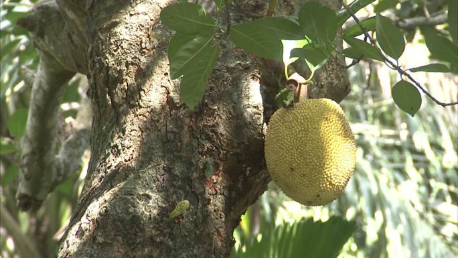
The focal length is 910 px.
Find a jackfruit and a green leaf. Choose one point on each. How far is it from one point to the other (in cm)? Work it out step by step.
Jackfruit: at (310, 151), depth ≈ 213.3 cm
Green leaf: at (265, 36), depth ≈ 192.4 cm
Offset in the image plane ≈ 27.2 cm
Depth offset = 213.3 - 192.4 = 20.9 cm
Straight-line distance = √(offset in the image plane² + depth offset²) = √(27.2² + 20.9²) = 34.3 cm
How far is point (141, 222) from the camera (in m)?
1.981
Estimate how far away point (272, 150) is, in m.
2.116
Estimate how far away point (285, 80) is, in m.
2.242
